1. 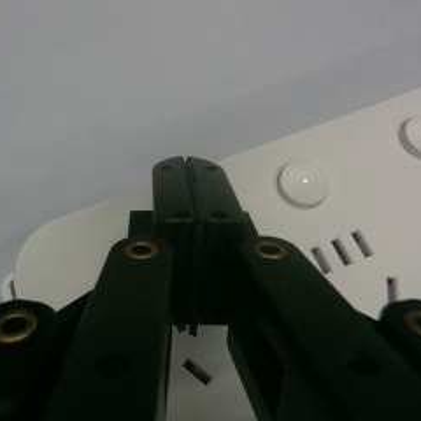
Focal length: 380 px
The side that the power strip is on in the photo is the right.
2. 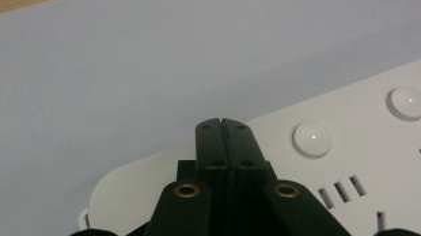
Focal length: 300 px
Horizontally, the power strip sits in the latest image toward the right.
